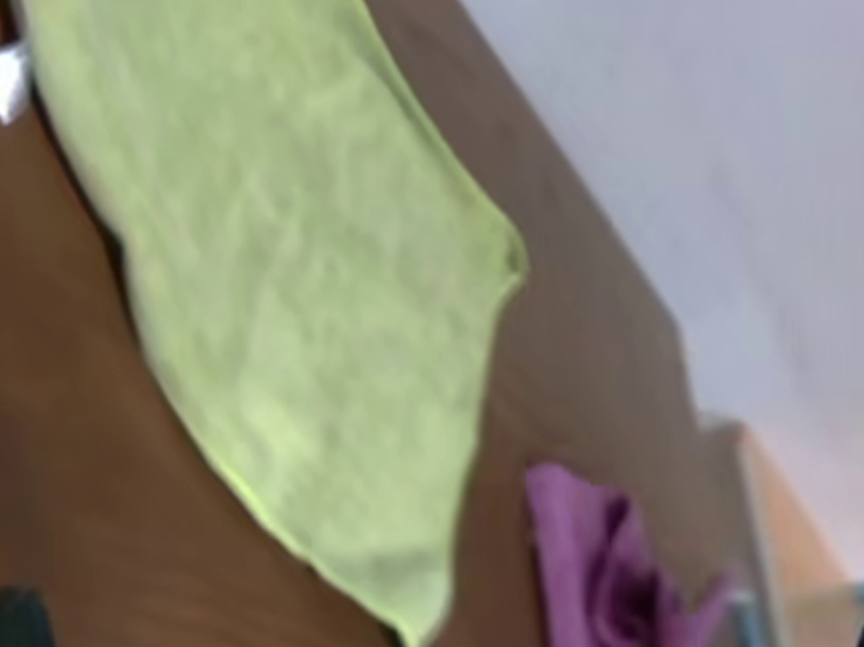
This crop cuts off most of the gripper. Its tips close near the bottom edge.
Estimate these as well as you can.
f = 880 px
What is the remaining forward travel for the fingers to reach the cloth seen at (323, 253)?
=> 11.8 inches.
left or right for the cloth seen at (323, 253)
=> Left.
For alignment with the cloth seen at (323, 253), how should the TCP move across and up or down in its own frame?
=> Left: 2.2 inches, then down: 2.9 inches.
